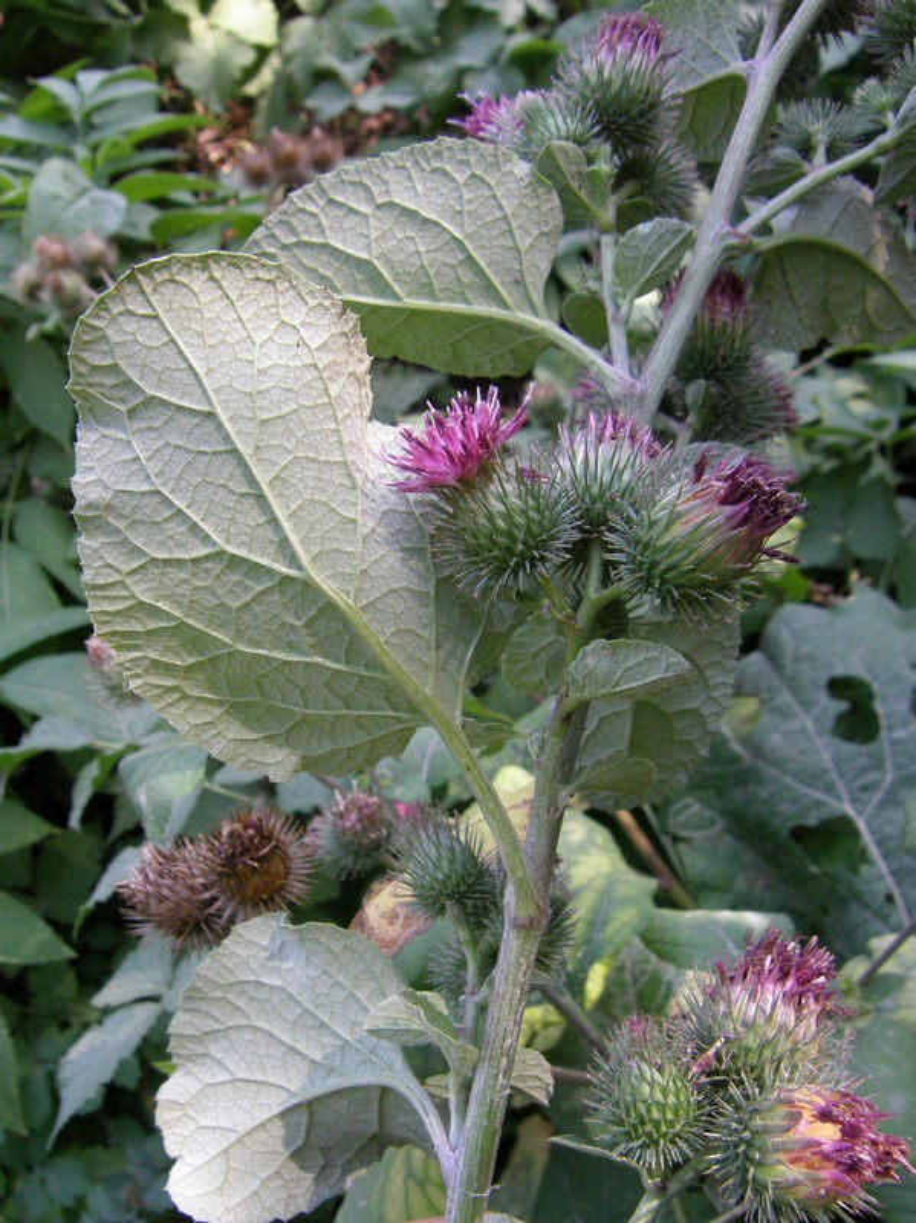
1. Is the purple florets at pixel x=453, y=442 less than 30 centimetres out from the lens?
yes
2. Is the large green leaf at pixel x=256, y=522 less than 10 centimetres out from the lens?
no
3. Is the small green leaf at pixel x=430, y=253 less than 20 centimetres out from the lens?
no
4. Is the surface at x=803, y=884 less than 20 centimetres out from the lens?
no
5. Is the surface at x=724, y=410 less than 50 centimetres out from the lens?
yes
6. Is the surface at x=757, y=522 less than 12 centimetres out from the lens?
no
